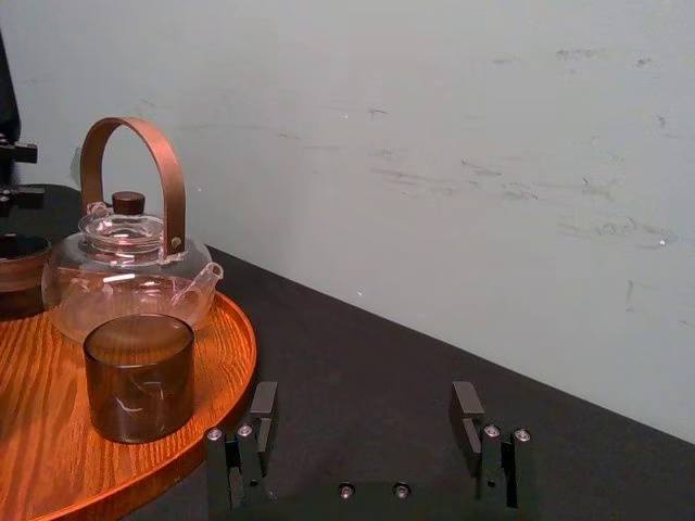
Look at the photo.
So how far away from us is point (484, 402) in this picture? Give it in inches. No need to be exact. 14 in from the camera.
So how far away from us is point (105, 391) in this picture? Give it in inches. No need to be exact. 10 in from the camera.
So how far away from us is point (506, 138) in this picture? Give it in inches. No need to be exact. 15 in from the camera.
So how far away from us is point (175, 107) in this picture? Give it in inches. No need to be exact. 24 in from the camera.
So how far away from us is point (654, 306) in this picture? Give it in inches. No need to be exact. 14 in from the camera.
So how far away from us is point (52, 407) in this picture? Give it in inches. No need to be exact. 11 in from the camera.
